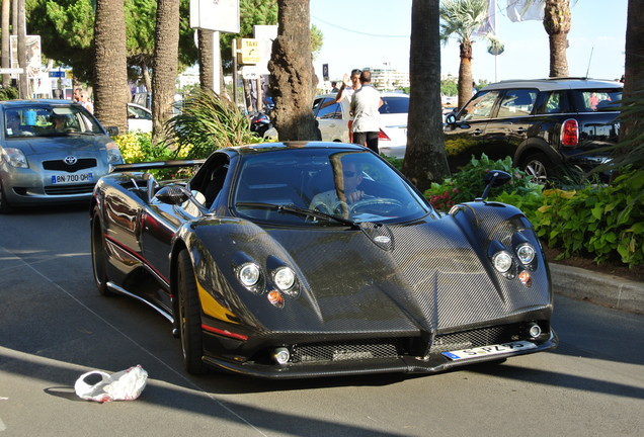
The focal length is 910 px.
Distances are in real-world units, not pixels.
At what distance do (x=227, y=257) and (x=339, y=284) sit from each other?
2.04ft

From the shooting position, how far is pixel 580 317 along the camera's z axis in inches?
260

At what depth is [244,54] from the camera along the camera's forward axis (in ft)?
91.5

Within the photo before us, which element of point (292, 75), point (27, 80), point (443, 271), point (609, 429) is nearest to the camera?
point (609, 429)

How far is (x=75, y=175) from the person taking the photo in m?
13.5

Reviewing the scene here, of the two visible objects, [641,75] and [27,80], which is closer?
[641,75]

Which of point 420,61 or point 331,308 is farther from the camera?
point 420,61

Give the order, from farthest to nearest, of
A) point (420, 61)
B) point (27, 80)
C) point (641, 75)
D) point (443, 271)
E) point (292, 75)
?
point (27, 80) > point (292, 75) > point (420, 61) > point (641, 75) > point (443, 271)

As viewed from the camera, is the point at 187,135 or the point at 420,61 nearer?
the point at 420,61

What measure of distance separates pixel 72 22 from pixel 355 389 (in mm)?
55607

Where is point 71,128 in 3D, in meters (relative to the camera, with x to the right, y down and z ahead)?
(-3.99, -1.43, 14.44)

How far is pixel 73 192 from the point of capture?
13594 mm

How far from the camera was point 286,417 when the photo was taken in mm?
4480

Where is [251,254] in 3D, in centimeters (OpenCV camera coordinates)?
(-38, 19, 490)

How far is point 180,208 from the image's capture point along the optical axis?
6242 mm

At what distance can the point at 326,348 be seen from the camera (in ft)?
15.0

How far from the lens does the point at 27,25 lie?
2360 inches

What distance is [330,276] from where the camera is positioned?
4902 mm

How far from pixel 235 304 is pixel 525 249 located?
5.81ft

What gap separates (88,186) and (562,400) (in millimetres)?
10289

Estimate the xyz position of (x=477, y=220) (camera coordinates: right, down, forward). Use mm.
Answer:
(961, 9, 5602)

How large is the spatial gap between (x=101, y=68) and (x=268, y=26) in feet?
47.3

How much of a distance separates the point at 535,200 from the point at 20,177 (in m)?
8.01
